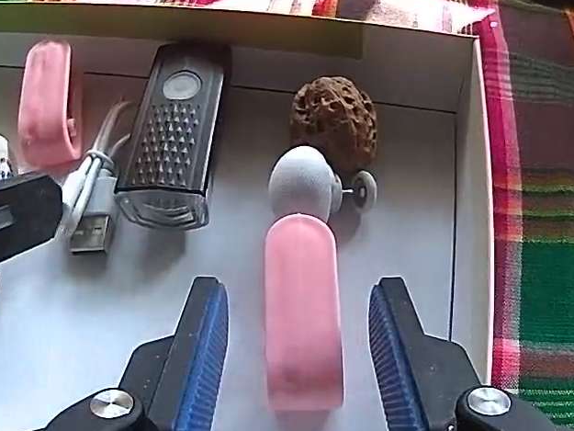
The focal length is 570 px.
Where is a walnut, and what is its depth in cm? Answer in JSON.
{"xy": [334, 119], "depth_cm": 16.4}
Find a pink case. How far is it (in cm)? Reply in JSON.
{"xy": [304, 326], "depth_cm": 12.6}
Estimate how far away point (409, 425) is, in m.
0.08
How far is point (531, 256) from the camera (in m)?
0.16
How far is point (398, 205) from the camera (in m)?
0.17
